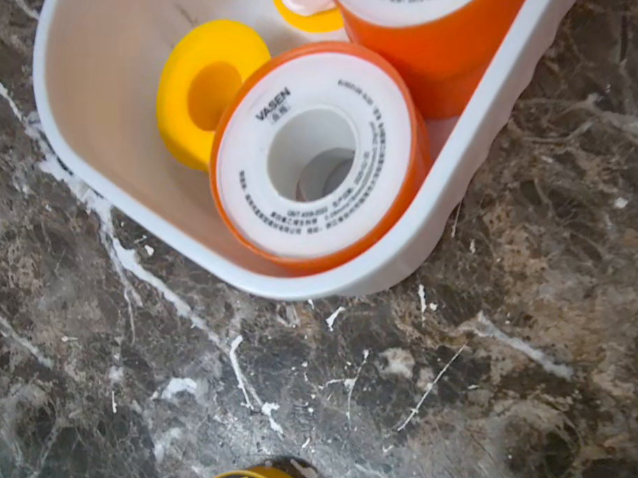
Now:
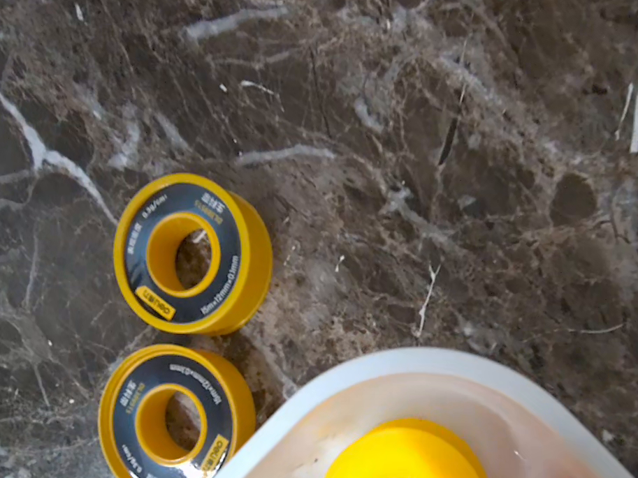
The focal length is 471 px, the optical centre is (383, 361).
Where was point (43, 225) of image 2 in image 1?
out of view
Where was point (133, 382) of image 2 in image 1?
out of view
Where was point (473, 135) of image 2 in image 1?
out of view
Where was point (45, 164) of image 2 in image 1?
out of view
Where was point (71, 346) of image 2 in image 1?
out of view
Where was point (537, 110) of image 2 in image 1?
out of view
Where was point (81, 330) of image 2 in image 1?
out of view
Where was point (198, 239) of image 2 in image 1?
out of view
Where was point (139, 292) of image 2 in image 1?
out of view
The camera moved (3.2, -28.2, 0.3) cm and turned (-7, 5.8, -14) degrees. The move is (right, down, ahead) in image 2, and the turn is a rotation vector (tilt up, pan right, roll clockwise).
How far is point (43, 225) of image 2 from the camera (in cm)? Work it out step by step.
In image 1: out of view, so can't triangulate
Estimated depth ≈ 20.1 cm
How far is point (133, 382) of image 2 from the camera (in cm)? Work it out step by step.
In image 1: out of view, so can't triangulate
Estimated depth ≈ 17.8 cm
